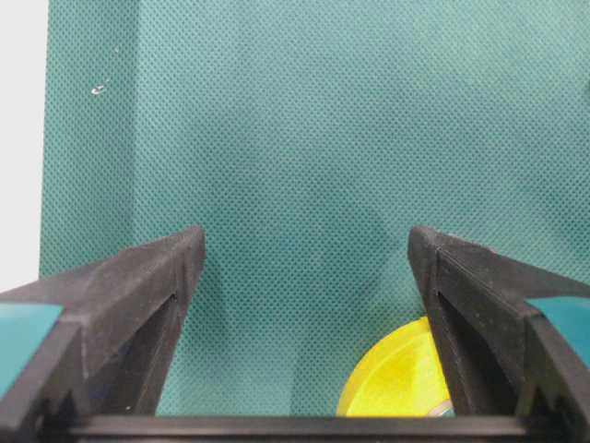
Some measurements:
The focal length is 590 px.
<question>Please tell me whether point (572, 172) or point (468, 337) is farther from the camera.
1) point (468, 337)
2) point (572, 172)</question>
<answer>2</answer>
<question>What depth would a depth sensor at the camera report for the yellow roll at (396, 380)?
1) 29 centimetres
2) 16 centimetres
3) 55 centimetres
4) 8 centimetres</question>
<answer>2</answer>
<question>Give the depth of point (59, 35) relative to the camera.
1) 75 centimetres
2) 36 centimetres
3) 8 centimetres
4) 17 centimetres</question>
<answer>4</answer>
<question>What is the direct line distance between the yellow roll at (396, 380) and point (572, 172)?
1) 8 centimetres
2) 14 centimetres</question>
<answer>1</answer>
